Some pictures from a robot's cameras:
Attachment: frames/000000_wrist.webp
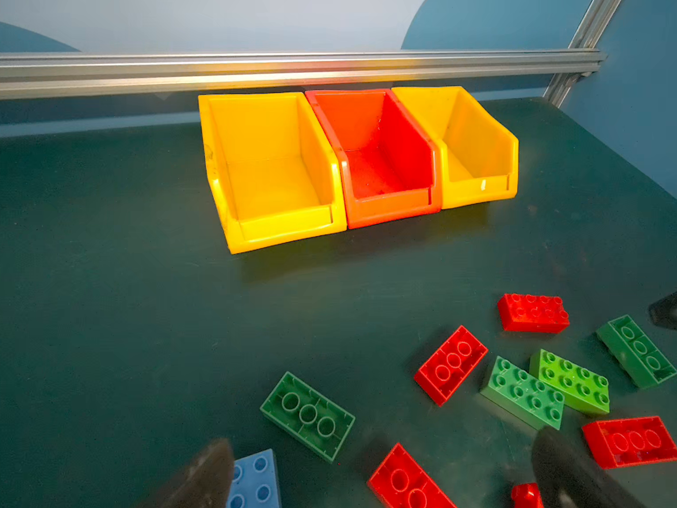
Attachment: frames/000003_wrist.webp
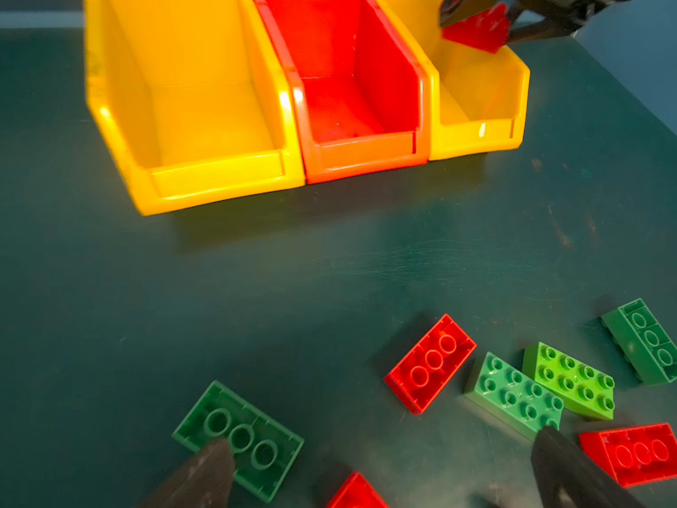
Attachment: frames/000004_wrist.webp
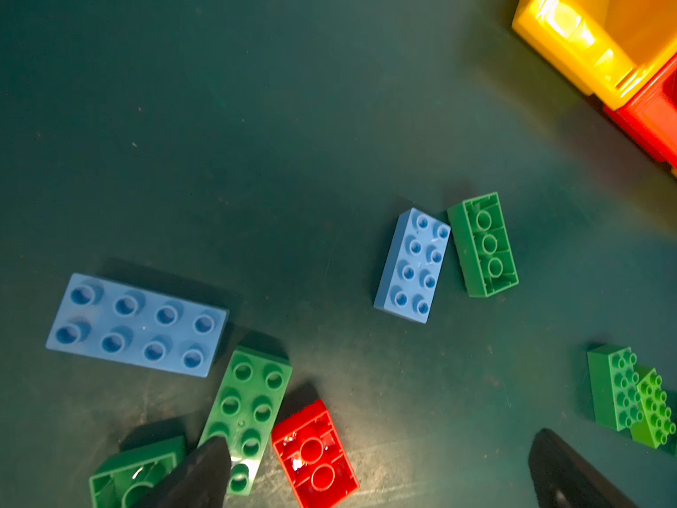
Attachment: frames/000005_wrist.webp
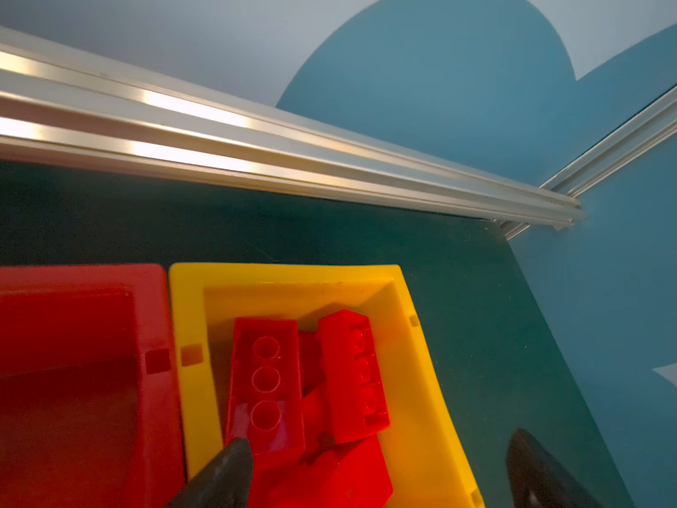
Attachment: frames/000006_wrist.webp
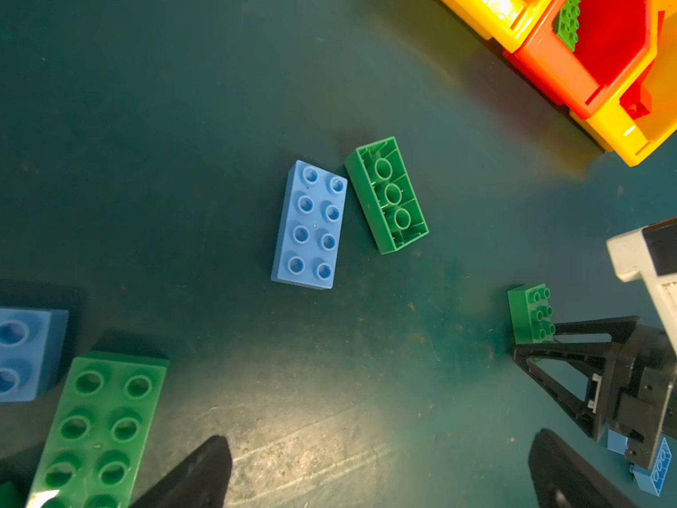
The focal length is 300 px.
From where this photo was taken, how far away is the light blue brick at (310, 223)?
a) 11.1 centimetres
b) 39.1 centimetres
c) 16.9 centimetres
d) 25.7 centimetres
c)
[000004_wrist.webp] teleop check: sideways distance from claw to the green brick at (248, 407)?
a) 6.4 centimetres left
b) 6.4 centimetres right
a)
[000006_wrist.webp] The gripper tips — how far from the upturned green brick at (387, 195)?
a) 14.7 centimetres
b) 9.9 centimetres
a)
